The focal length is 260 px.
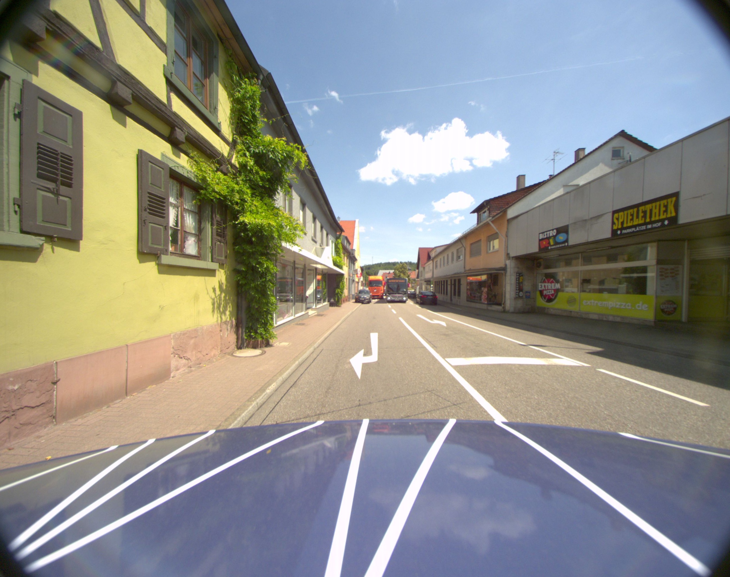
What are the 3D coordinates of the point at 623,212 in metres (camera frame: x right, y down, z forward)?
(9.32, -2.85, 9.30)

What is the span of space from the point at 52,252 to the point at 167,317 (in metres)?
1.72

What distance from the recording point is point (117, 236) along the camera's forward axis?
3272mm

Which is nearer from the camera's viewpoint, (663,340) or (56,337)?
(56,337)

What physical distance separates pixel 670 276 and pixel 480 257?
484 inches

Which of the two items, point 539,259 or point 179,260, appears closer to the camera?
point 179,260

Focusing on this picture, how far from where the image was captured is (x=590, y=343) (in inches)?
329

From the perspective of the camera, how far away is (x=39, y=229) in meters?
2.46

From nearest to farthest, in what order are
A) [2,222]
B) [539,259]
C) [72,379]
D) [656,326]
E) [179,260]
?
[2,222]
[72,379]
[179,260]
[656,326]
[539,259]

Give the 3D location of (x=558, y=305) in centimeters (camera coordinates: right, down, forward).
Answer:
(1068, 80, 1429)

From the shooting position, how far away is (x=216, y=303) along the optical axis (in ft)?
17.5

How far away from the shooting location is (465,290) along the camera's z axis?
24.6 metres

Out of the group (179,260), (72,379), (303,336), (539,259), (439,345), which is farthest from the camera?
(539,259)

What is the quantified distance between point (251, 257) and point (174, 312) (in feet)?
6.30

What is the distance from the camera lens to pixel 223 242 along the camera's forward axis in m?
5.58

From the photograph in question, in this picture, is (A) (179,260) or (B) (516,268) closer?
(A) (179,260)

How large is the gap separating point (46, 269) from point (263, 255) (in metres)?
3.66

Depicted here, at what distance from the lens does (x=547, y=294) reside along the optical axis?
1521cm

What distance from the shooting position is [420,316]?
15907 mm

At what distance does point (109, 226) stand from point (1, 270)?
108cm

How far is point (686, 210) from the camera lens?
24.4ft

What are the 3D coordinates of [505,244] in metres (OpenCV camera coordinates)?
(9.24, -3.10, 17.01)

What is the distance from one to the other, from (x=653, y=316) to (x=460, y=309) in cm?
1289
